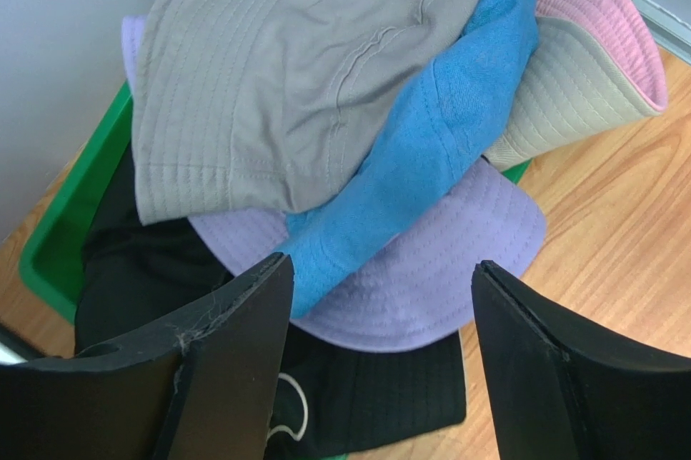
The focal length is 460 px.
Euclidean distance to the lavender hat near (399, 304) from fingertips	0.06 m
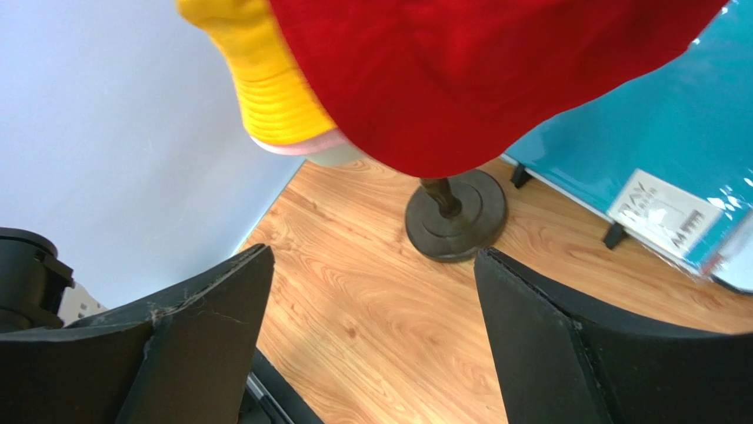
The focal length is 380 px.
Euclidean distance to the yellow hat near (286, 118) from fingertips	0.16 m
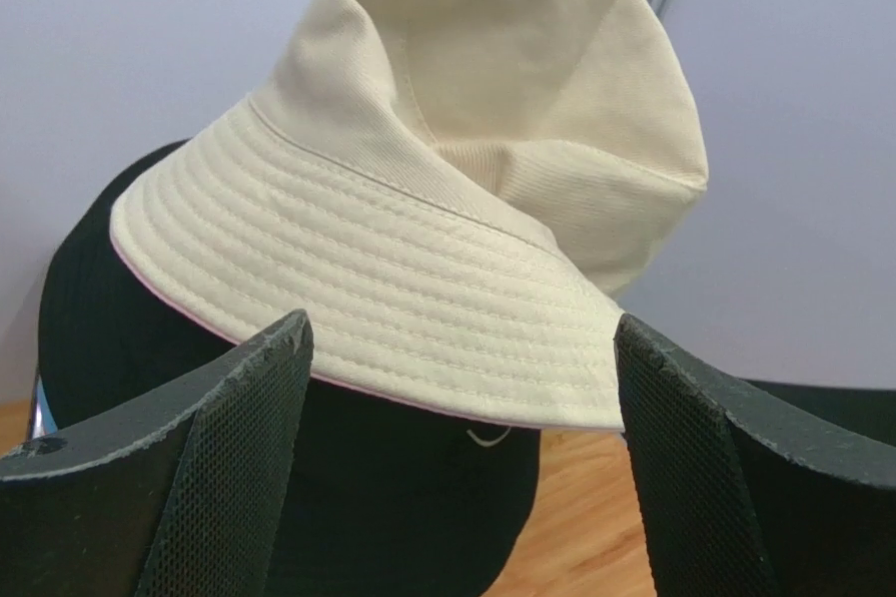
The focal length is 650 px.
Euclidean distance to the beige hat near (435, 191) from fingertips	0.05 m
